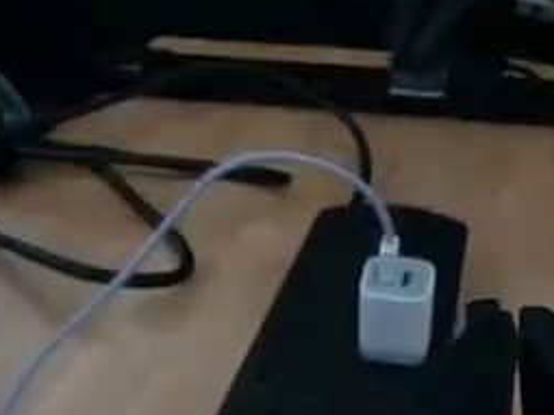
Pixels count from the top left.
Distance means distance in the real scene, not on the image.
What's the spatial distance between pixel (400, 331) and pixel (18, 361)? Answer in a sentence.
A string stretched from pixel (400, 331) to pixel (18, 361) would measure 0.209 metres.
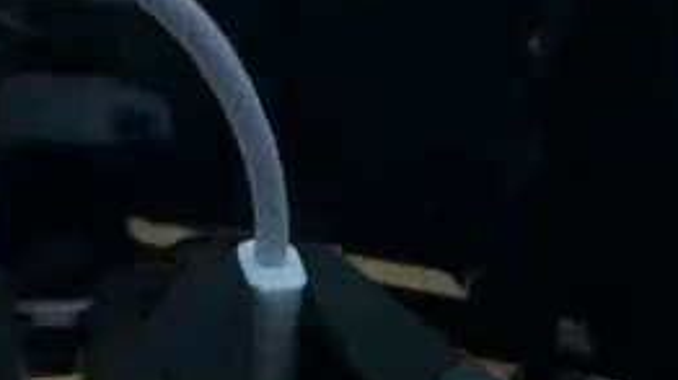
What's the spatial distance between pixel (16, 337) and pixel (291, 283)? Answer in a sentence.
A string stretched from pixel (16, 337) to pixel (291, 283) would measure 0.223 metres.
